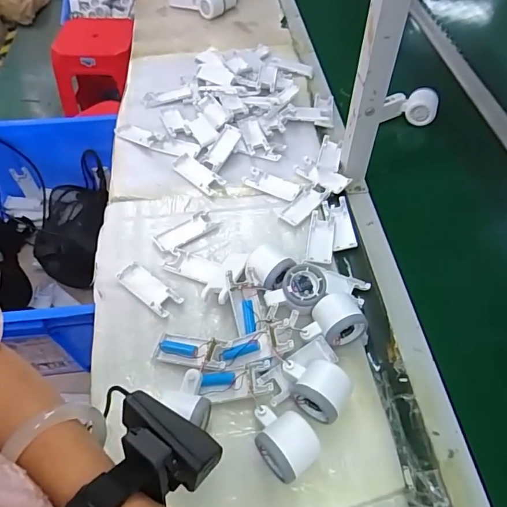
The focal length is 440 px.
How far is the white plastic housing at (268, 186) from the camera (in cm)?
76.9
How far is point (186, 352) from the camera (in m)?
0.557
